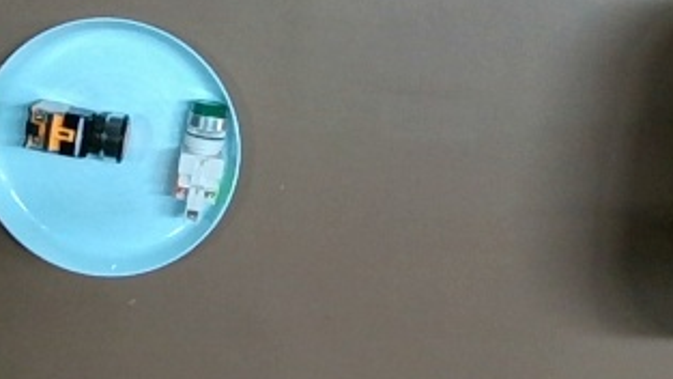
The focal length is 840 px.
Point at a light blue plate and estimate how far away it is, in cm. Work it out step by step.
Location: (102, 218)
Edges: (107, 18), (107, 274)
Size in the image = 274 − 18 = 256 px
Actual size ≈ 18.3 cm
Depth = focal length × actual size ÷ size in the image = 840 × 18.3 ÷ 256 = 60.0 cm
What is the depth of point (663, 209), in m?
0.613
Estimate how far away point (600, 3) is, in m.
0.588
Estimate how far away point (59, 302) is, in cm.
61.8
